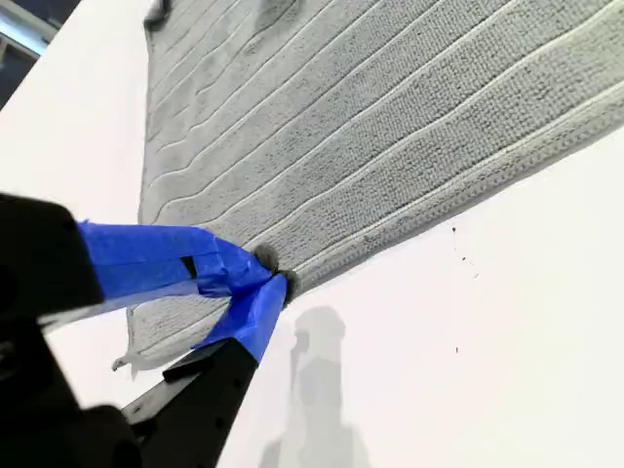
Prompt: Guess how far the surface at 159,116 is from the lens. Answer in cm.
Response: 29.2 centimetres.

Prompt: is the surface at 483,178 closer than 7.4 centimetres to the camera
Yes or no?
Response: No.

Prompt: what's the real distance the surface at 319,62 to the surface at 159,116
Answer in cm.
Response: 14.1 centimetres.

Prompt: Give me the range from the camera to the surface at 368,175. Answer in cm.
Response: 15.6 centimetres.

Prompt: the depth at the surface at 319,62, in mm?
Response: 198 millimetres.

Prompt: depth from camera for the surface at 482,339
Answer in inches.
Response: 4.5 inches.

